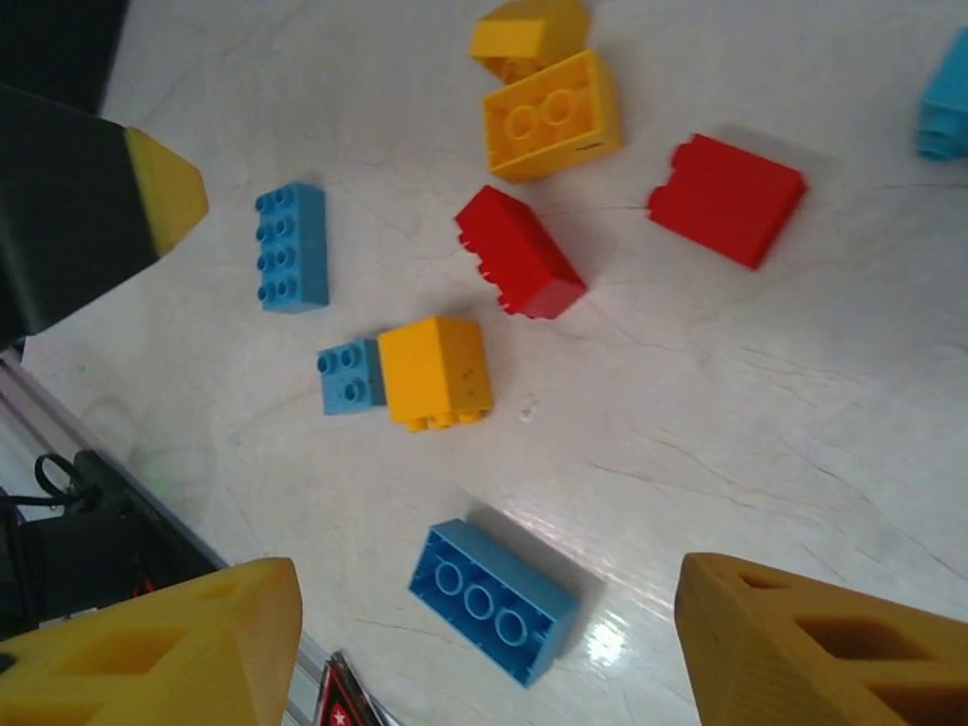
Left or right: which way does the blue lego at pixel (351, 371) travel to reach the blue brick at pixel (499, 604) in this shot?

right

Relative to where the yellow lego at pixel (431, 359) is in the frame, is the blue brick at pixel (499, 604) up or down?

down

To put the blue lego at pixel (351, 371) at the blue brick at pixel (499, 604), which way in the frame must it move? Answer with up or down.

down

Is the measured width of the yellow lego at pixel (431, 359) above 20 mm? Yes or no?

Yes.

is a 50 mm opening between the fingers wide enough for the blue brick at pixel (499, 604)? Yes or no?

Yes.

